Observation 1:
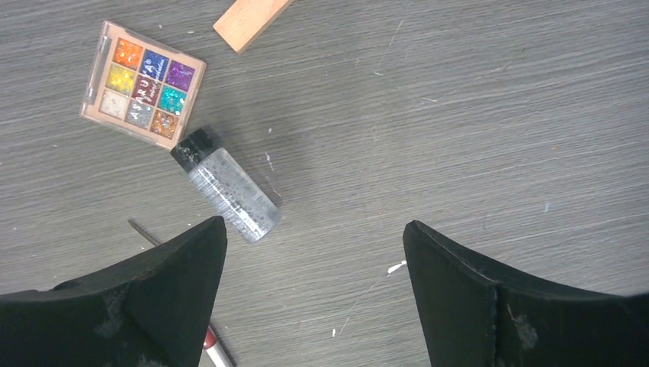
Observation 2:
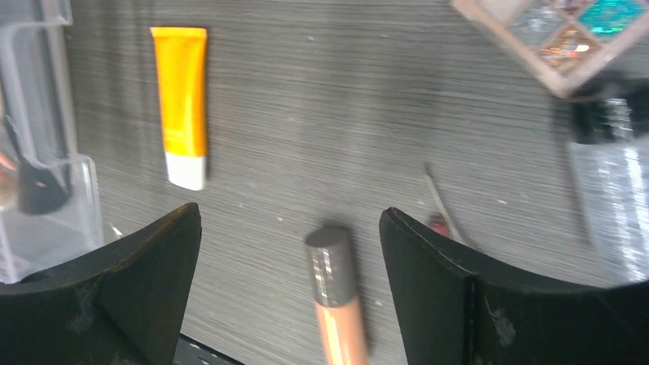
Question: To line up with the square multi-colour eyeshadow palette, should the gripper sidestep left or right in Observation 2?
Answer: right

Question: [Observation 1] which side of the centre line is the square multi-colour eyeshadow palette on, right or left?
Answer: left

